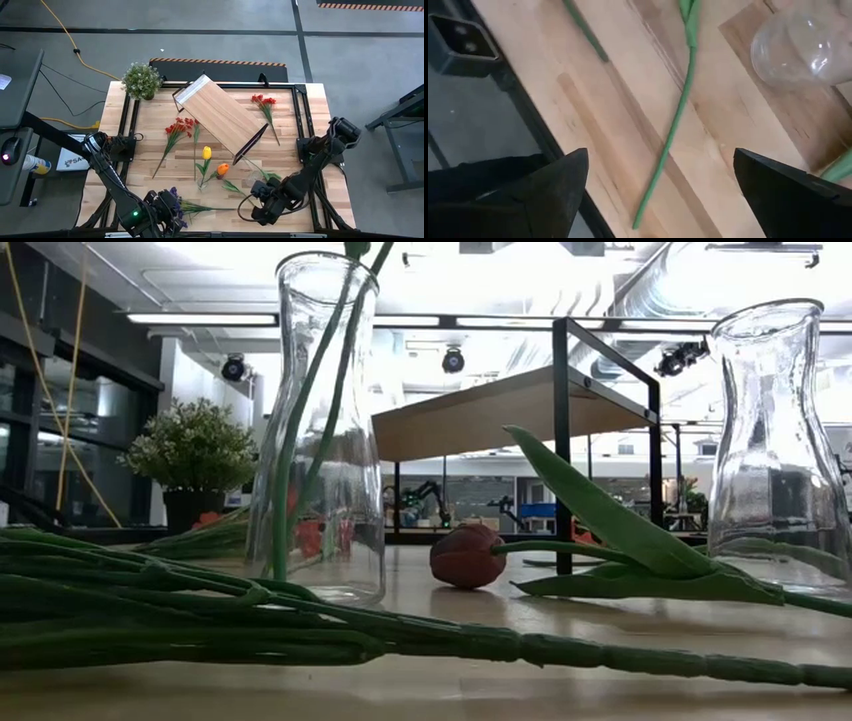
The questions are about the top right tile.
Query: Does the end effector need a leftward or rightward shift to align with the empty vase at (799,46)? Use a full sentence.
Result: To reach the empty vase at (799,46), the hand has to go right.
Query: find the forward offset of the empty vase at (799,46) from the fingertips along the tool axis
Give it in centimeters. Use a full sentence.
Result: Looking down the gripper's axis, the fingertips are behind the empty vase at (799,46) by 6.9 centimeters.
